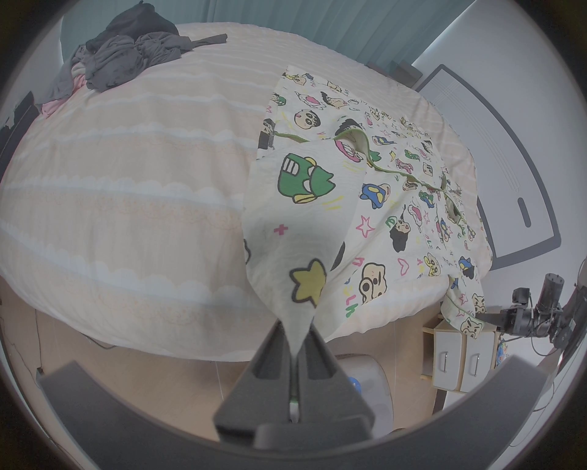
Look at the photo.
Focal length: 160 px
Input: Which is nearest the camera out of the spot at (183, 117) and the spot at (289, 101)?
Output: the spot at (183, 117)
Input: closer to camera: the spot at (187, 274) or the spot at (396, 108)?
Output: the spot at (187, 274)
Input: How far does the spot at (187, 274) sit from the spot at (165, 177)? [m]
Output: 0.090 m
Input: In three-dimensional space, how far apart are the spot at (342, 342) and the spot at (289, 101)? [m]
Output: 0.748 m
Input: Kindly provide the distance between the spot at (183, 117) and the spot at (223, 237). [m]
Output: 0.162 m
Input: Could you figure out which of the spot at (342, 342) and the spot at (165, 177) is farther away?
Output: the spot at (342, 342)
